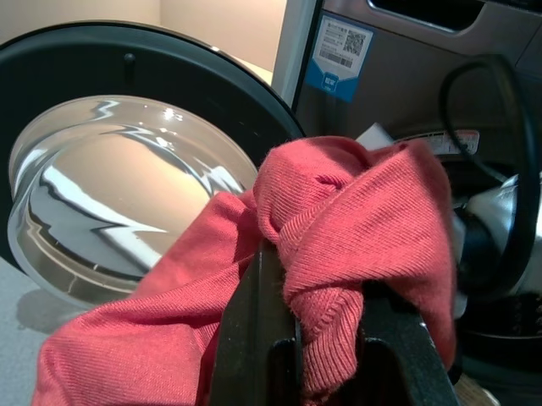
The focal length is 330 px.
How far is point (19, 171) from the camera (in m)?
0.332
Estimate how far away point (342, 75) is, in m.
0.355
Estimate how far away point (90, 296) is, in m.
0.374
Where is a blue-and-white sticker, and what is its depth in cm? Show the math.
Position in the image: (341, 52)
Endpoints: (313, 50), (362, 66)
Span in pixels = sqrt((362 - 313)^2 + (66 - 50)^2) = 52 px
Real span ≈ 5.7 cm
Depth = focal length * real span / span in pixels = 330 * 5.7 / 52 = 36.2 cm
